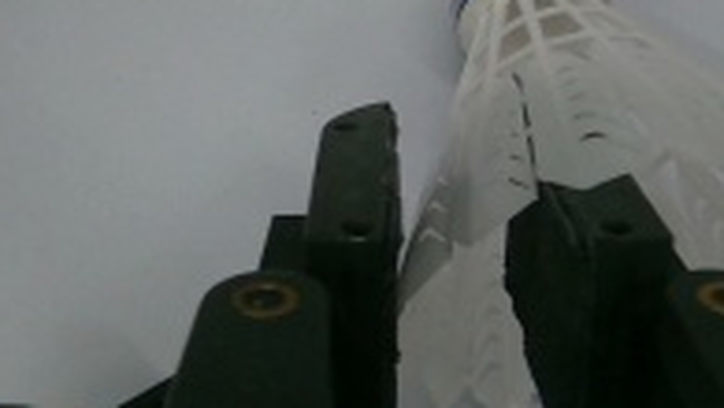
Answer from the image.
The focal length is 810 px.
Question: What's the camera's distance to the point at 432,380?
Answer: 0.118 m

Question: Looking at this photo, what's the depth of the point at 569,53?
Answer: 0.095 m

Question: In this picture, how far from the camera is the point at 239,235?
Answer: 0.143 m

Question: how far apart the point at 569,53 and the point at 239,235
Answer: 0.070 m

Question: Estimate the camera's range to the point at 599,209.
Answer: 0.079 m

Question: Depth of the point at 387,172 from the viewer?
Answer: 0.088 m

